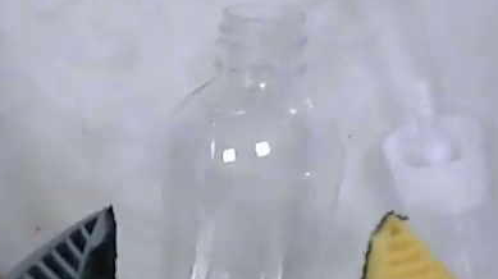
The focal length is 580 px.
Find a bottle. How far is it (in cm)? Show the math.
Pixel: (254, 167)
Endpoints: (167, 221), (326, 231)
Apparent size = √((326 - 167)² + (231 - 221)²) = 159 px
True size ≈ 4.8 cm
Distance = focal length × true size / apparent size = 580 × 4.8 / 159 = 17.5 cm
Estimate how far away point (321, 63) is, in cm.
15.1
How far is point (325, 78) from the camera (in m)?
0.152
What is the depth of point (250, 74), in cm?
15.4
